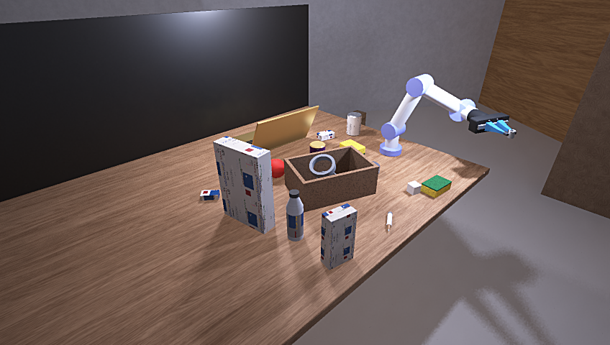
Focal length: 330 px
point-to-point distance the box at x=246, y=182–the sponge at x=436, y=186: 71.5 cm
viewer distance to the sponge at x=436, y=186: 123.2 cm
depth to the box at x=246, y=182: 99.9 cm
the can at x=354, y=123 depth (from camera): 168.9 cm
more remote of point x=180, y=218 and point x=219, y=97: Point x=219, y=97
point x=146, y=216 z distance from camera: 114.4 cm
